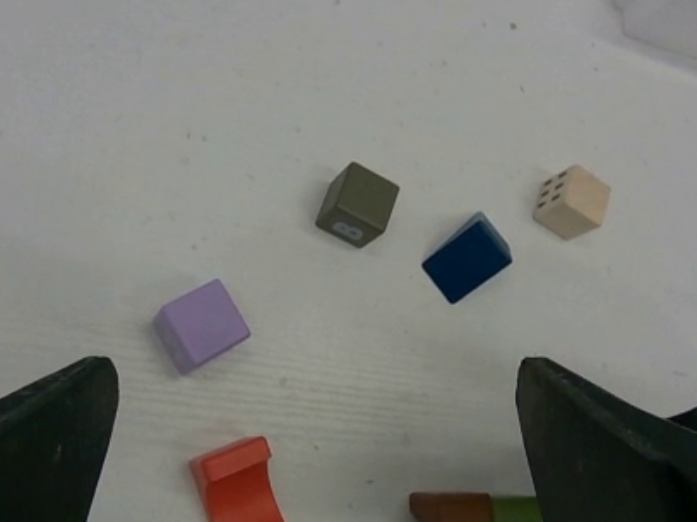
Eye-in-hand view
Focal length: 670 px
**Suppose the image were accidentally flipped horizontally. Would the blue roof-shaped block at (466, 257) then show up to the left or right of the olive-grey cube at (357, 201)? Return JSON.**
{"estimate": "left"}

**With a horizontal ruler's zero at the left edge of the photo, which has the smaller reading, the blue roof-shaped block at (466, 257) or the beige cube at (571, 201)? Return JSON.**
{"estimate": "the blue roof-shaped block"}

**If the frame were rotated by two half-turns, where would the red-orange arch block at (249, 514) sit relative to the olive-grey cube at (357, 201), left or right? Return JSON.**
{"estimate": "left"}

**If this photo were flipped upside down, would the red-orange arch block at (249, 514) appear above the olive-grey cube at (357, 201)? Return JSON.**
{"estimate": "yes"}

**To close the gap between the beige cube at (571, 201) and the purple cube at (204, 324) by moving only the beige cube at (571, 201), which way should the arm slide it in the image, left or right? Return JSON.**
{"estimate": "left"}

